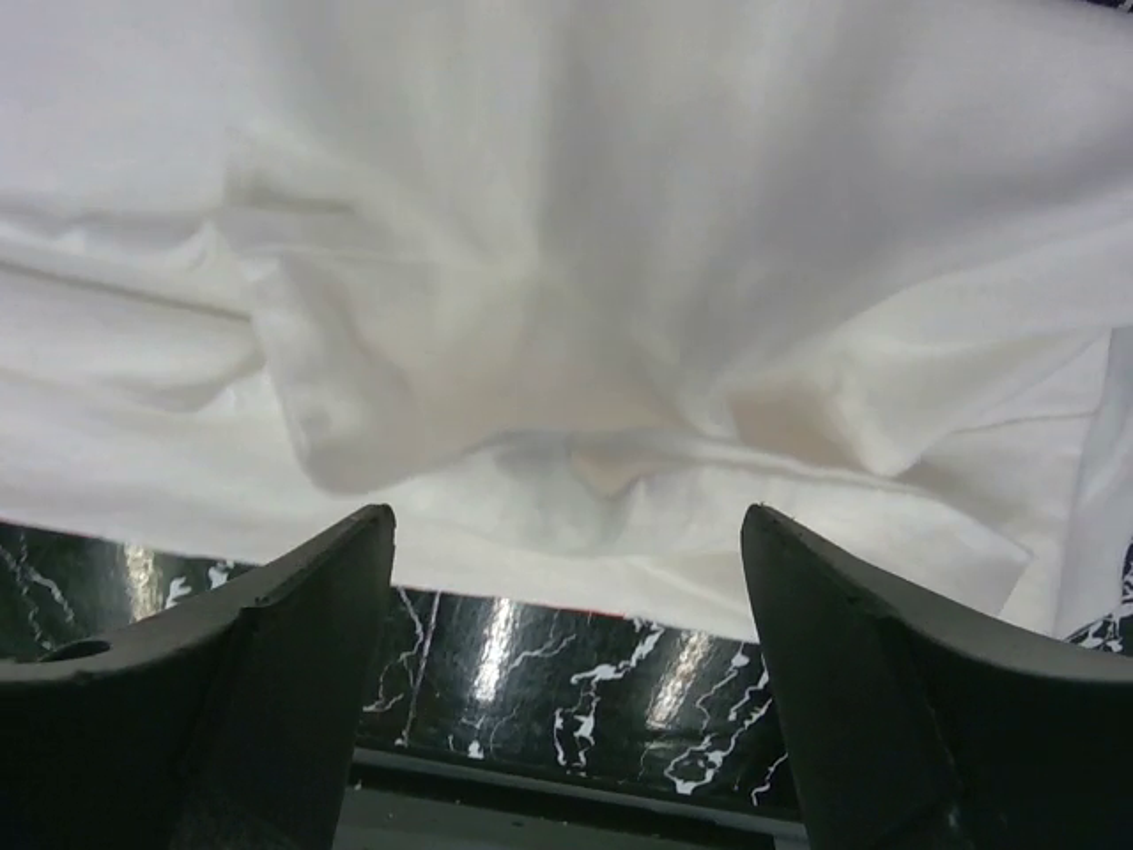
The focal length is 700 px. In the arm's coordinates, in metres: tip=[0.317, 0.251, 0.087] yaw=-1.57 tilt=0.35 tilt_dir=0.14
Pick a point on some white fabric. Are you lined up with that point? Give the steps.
White fabric: at (563, 278)
Where the gripper would land: (579, 380)
Offset right in the picture ≈ -0.004 m
Offset up in the picture ≈ 0.032 m
Picture right, in the arm's axes = (cos(yaw), sin(yaw)) = (cos(-1.57), sin(-1.57)) = (0.001, -1.000)
Picture up, in the arm's axes = (-sin(yaw), cos(yaw)) = (1.000, 0.001)
Move = offset right * picture right + offset up * picture up = -0.004 * (0.001, -1.000) + 0.032 * (1.000, 0.001) = (0.032, 0.004) m
Target = tip + move = (0.317, 0.251) + (0.032, 0.004) = (0.349, 0.255) m
Distance to move = sqrt(0.032^2 + 0.004^2) = 0.032 m
Lined up (within 0.02 m)? 0.032 >= 0.02, so no
